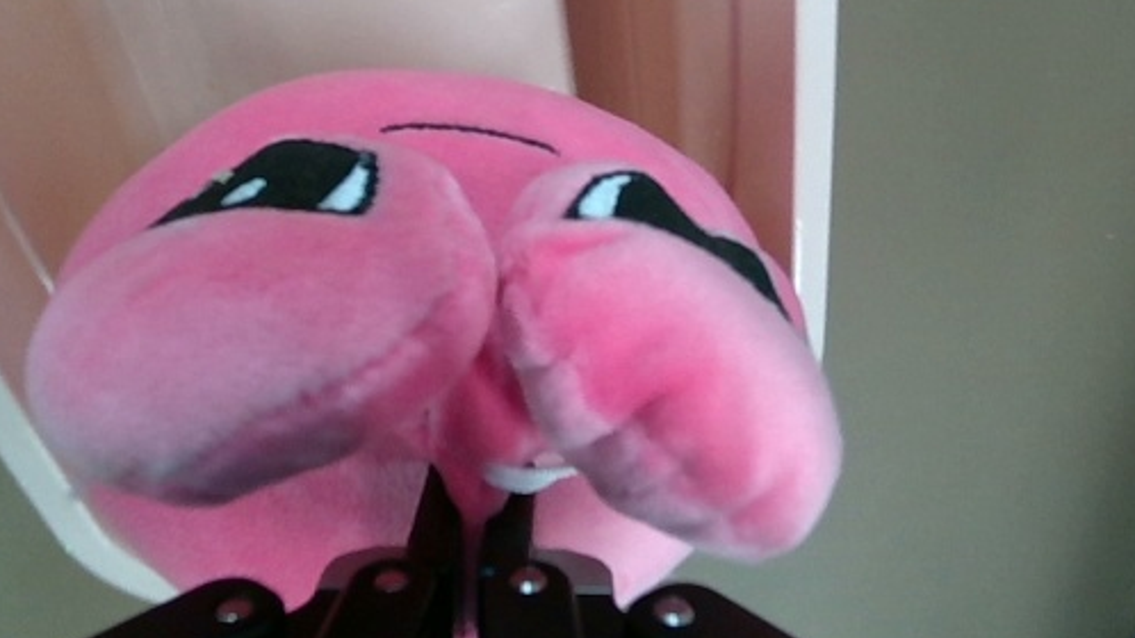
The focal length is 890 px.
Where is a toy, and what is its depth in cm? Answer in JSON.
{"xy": [466, 274], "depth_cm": 11.5}
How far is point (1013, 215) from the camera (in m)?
0.461
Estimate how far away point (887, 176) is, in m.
0.431
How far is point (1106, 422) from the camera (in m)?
0.572
